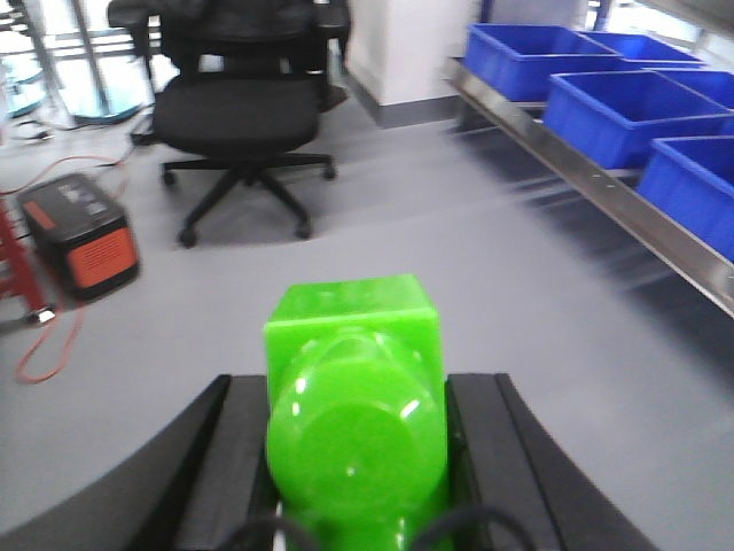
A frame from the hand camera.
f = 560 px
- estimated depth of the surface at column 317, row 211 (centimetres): 200.7
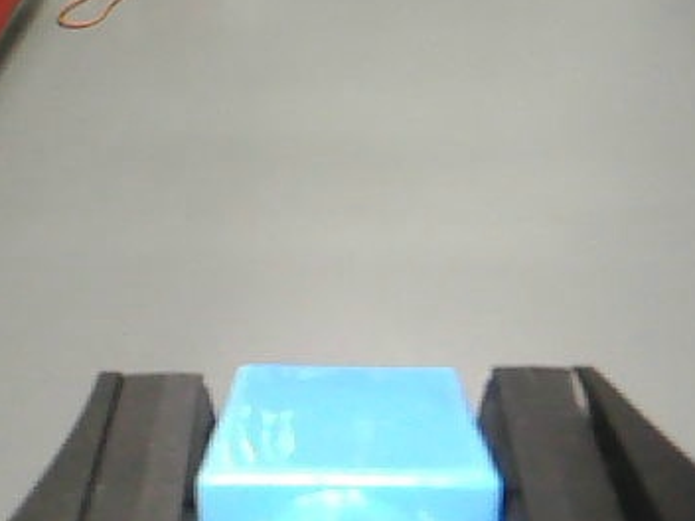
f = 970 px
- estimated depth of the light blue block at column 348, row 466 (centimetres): 10.0
